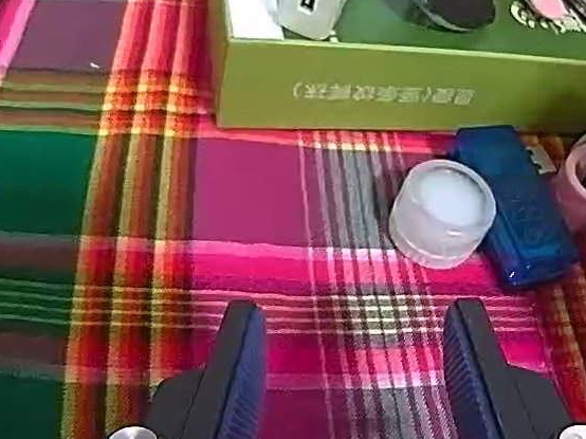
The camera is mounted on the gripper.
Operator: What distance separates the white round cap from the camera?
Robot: 17.2 centimeters
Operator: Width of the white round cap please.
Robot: 2.6 centimeters
